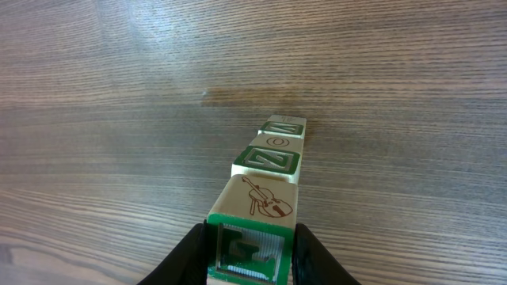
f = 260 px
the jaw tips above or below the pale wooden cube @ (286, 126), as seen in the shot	below
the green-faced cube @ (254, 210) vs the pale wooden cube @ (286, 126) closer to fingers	the green-faced cube
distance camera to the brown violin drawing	9.2cm
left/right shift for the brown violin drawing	right: 0.8cm
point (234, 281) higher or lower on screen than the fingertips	lower
